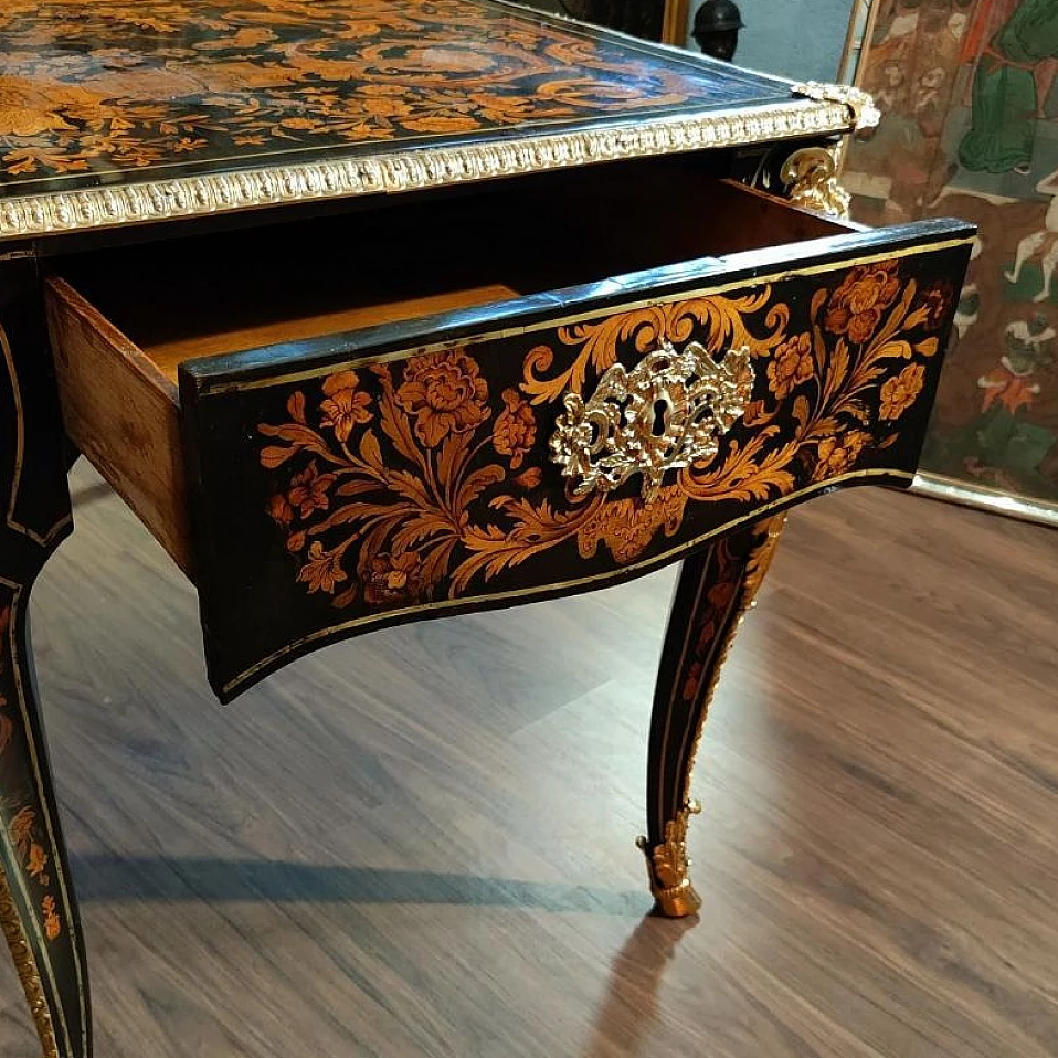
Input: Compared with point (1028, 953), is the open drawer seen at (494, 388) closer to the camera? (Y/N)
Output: Y
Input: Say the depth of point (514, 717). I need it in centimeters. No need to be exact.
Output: 216 cm
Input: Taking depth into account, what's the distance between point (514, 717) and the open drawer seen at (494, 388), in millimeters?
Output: 967 mm
